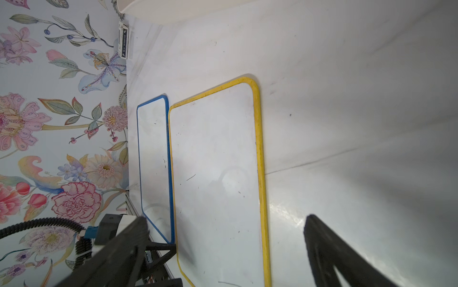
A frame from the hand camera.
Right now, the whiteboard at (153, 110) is 0.36 metres from the gripper tips.
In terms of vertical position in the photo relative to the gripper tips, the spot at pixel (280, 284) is further down.
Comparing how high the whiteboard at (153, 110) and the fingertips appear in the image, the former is higher.
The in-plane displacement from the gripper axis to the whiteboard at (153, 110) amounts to 0.18 metres left and 0.03 metres down.
